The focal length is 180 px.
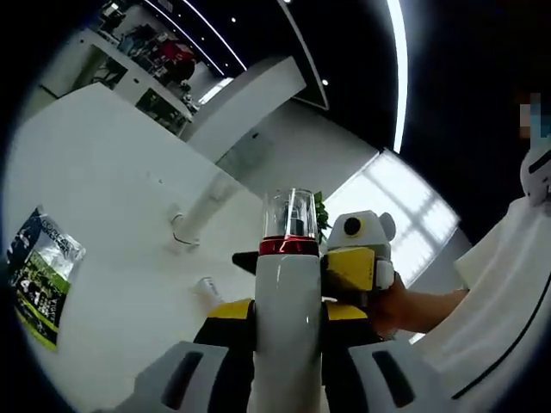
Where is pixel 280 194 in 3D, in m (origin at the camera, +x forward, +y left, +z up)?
(0.115, 0.002, 0.015)

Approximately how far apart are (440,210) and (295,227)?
286.9cm

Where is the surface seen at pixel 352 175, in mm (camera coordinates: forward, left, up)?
(2550, -1035, 629)

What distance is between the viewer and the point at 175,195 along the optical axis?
1.483ft

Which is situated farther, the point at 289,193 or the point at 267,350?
the point at 289,193

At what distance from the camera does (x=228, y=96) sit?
6.993ft

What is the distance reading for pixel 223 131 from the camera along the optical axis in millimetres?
2435

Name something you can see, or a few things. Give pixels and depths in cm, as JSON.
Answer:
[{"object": "white bottle", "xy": [287, 318], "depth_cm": 8.6}]

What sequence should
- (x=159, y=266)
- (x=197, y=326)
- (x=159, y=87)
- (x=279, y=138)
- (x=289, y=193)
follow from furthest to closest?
(x=279, y=138) > (x=159, y=87) > (x=159, y=266) > (x=197, y=326) > (x=289, y=193)

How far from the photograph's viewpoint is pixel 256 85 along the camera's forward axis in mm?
2111

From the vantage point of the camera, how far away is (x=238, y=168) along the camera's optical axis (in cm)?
330.4

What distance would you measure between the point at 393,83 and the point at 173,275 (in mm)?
2672

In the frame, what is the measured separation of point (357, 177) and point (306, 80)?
76.47 inches

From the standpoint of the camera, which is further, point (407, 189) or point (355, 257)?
point (407, 189)

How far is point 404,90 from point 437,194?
5.341 ft

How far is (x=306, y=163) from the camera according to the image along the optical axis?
286.9cm

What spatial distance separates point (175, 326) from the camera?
194 millimetres

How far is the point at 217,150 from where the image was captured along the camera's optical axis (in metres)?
2.62
